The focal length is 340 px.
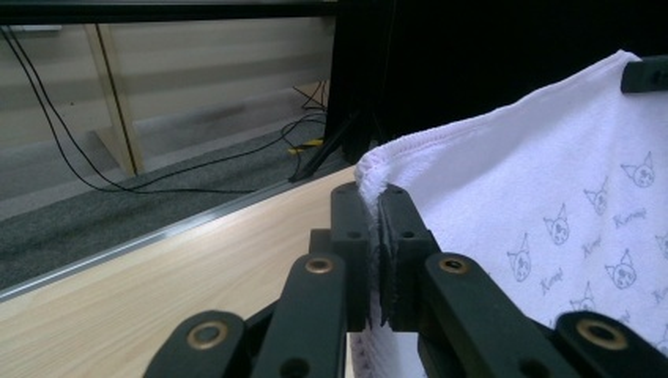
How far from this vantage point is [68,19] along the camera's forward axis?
2.263 ft

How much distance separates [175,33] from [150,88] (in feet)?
0.730

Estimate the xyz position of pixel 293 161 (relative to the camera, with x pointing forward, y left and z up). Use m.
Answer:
(1.662, 0.196, 0.135)

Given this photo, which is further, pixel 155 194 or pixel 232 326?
pixel 155 194

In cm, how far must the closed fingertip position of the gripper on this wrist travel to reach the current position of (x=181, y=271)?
30.8

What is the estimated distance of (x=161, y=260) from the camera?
0.366m

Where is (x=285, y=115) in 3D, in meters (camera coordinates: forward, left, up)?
(1.994, 0.282, 0.429)

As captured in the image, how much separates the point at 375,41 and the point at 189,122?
102.8 centimetres

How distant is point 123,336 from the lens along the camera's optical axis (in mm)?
300

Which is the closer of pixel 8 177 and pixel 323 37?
pixel 8 177

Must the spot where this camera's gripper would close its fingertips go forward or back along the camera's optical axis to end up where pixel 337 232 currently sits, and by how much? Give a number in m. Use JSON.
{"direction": "back", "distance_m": 0.031}

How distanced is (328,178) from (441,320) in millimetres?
462

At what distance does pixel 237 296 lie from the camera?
1.134 feet

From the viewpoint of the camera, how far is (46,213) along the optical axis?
3.849 ft

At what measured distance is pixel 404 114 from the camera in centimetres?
146.7

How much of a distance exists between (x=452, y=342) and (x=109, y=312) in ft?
1.163

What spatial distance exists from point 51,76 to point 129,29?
27.7 centimetres

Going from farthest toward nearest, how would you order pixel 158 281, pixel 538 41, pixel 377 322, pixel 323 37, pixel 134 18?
pixel 323 37 > pixel 538 41 > pixel 134 18 > pixel 158 281 > pixel 377 322

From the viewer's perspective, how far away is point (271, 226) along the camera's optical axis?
42.9 cm

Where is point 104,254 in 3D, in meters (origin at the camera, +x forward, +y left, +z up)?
(1.082, 0.732, -0.208)

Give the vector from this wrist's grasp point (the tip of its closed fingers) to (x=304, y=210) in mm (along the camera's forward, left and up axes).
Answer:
(346, 49, -21)

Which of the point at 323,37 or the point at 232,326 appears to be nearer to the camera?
the point at 232,326

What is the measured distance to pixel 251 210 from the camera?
0.444 meters

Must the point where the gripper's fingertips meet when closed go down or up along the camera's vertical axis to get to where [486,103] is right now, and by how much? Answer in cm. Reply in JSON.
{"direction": "up", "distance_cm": 30.6}

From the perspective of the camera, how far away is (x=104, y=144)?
1404mm

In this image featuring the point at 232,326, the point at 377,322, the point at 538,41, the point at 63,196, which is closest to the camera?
the point at 232,326

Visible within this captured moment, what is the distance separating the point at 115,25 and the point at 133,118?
0.329 meters
